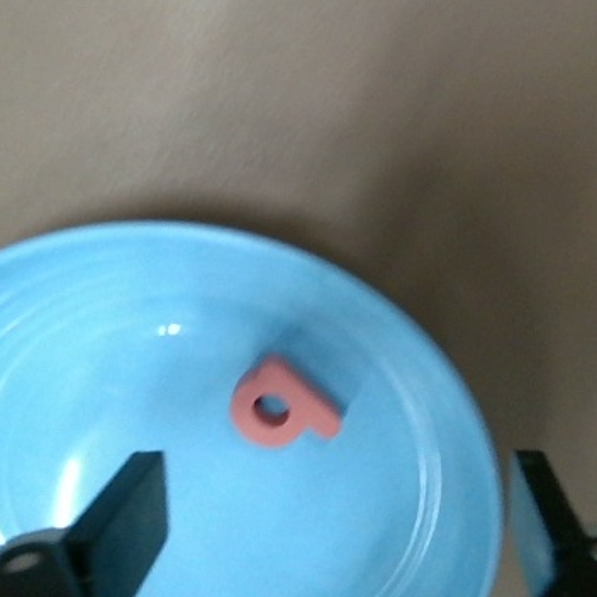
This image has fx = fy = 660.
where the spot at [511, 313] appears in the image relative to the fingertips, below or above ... above
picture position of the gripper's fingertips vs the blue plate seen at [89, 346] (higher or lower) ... lower
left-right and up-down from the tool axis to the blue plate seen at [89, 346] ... left by 0.08 m, up by 0.02 m
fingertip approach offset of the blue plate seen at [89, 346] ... 0.04 m
